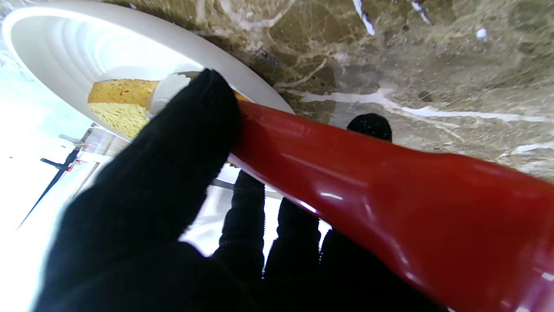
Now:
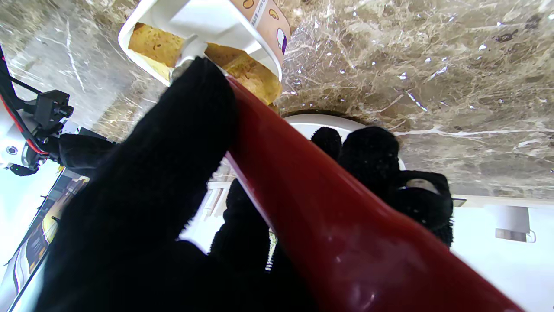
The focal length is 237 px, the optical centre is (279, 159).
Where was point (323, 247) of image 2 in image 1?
moved
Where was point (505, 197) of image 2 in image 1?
hidden
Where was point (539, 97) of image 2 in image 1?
out of view
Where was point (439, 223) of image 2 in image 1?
on the gripper
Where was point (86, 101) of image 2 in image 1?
out of view
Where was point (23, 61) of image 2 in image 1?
out of view
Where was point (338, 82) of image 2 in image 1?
out of view
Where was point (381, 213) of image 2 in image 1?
on the gripper
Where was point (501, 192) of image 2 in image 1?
hidden
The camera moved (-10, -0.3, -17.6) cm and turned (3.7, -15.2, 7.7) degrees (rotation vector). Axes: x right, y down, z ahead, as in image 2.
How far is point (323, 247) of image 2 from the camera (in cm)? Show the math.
In image 1: it moved, so can't triangulate
Estimated depth ≈ 6.8 cm
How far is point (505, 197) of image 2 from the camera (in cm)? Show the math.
In image 1: hidden, so can't triangulate
Estimated depth ≈ 43.1 cm
